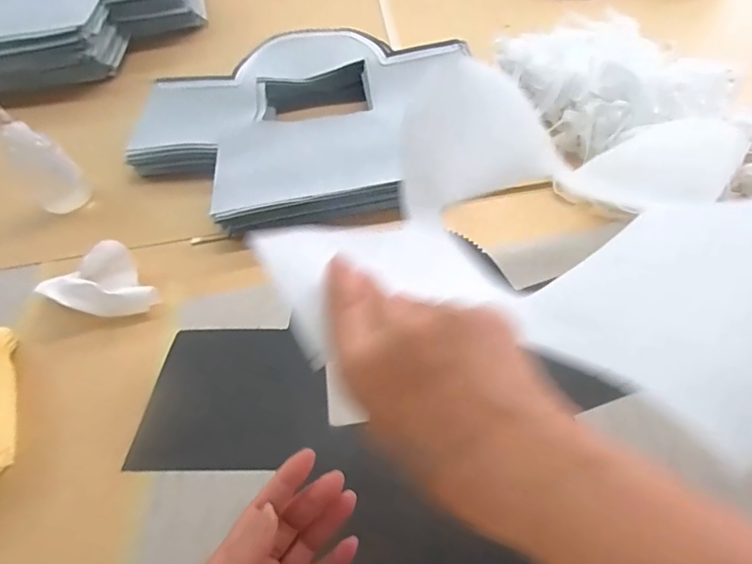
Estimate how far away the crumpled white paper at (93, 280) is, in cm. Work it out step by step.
Edge pixels: (44, 296), (123, 244)
Physical span ≈ 10.5 cm
Span in the image = √((123 - 44)² + (296 - 244)²) = 95 px
Focal length ≈ 480 px
Depth = focal length × physical span / span in the image = 480 × 10.5 / 95 = 53.1 cm
